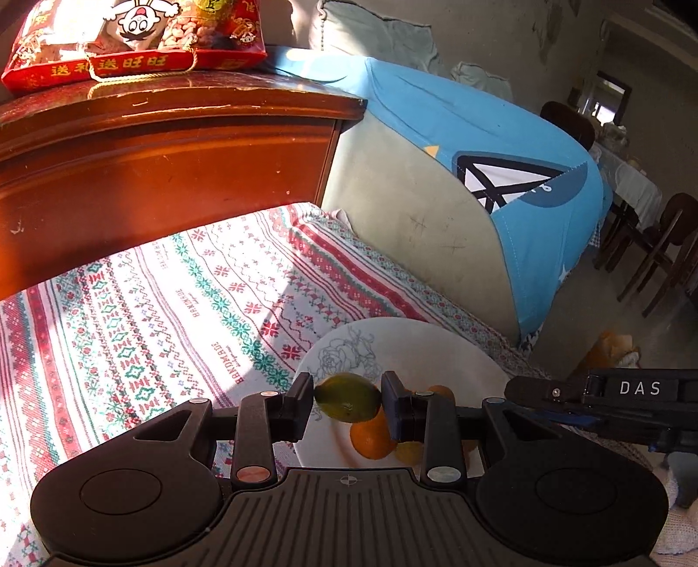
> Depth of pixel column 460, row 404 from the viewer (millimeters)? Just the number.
251
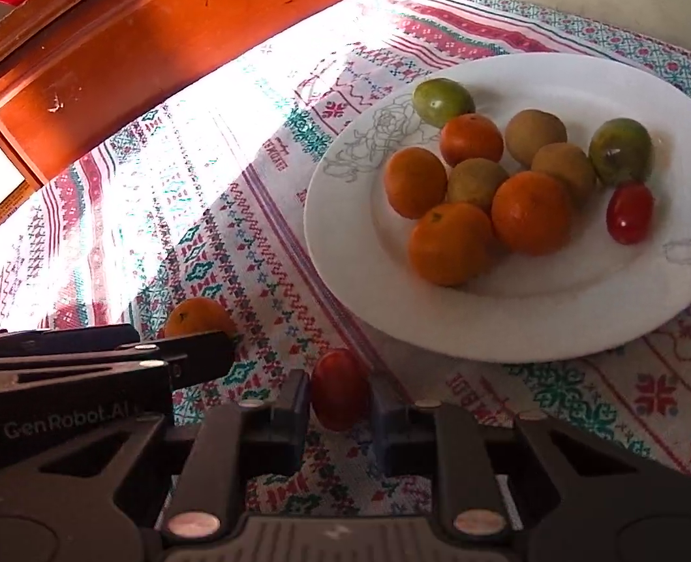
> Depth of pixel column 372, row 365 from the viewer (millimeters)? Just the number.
178
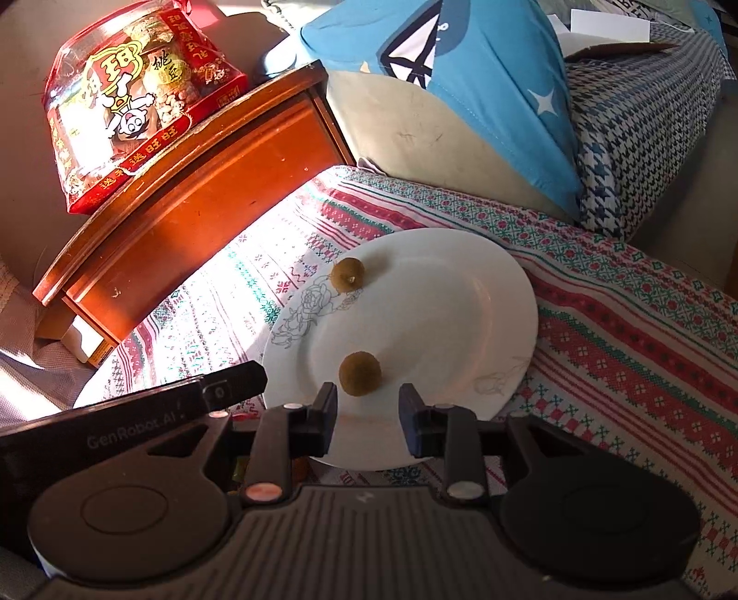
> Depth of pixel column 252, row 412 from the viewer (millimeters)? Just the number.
249
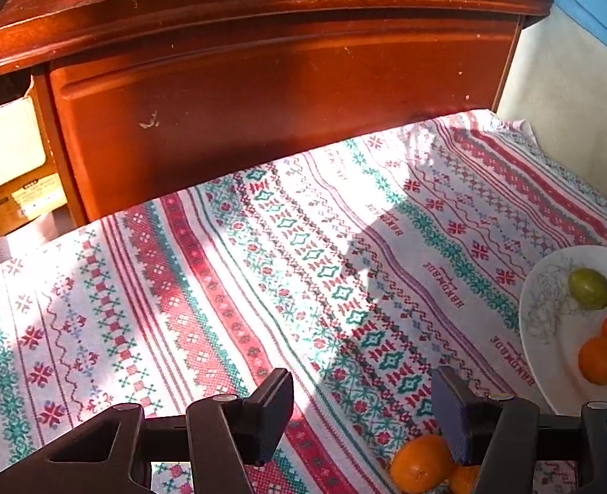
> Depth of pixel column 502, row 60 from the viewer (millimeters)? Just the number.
418
